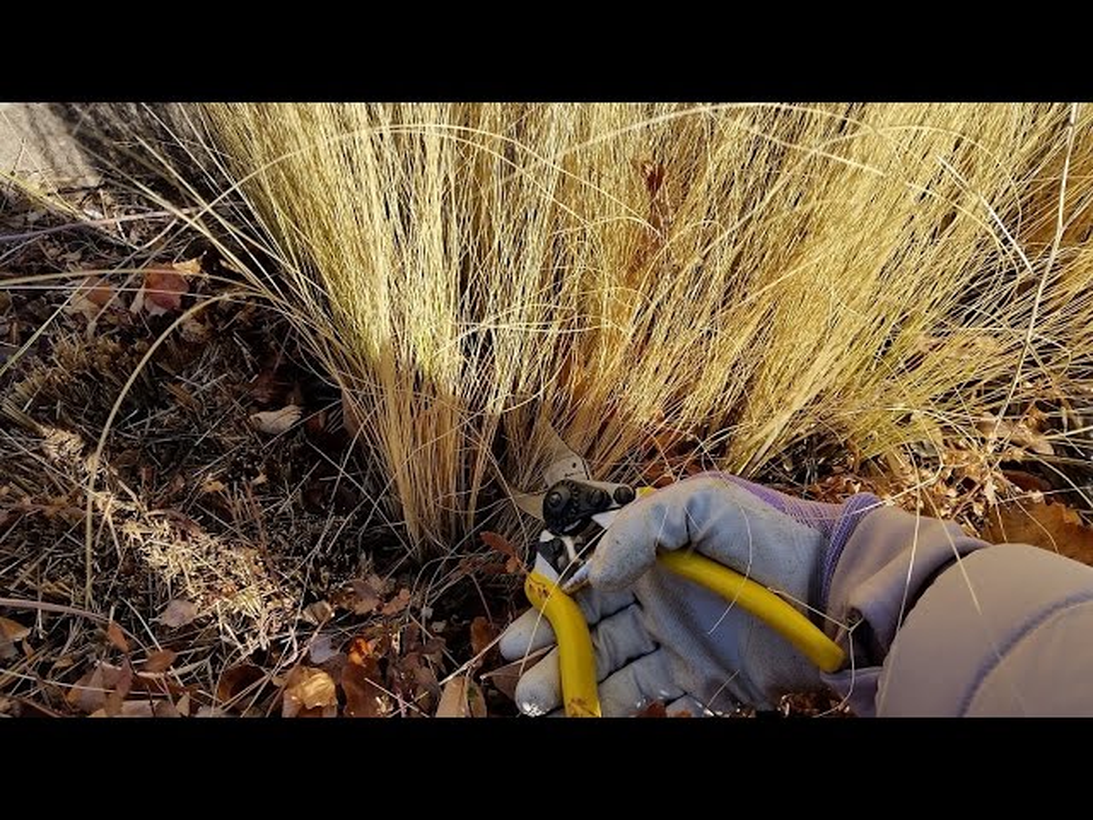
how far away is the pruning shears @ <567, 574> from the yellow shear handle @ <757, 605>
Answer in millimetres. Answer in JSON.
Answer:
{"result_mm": 105}
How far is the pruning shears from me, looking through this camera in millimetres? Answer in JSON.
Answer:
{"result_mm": 636}
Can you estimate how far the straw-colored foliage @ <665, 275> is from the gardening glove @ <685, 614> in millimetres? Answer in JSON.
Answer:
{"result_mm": 186}
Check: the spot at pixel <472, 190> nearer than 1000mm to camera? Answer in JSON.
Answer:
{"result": true}
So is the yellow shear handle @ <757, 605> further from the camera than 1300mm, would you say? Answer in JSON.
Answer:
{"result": false}
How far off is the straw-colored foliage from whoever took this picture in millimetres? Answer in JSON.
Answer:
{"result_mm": 674}
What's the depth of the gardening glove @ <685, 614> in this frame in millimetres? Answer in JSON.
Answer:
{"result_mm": 634}
